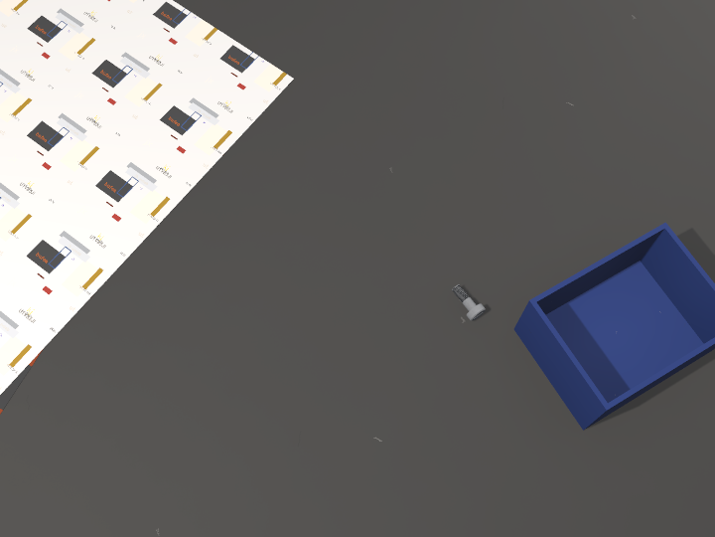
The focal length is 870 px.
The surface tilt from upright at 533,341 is 0 degrees.
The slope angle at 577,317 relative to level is 0 degrees.
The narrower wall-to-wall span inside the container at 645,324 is 0.065 m.
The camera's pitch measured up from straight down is 23 degrees.
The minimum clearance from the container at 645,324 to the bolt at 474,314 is 0.020 m.
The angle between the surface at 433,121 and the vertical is 90 degrees.
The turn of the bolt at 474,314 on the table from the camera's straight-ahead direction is 37 degrees.
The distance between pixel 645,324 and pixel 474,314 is 0.104 m.
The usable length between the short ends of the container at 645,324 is 0.089 m.
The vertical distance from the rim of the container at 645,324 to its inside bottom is 0.047 m.
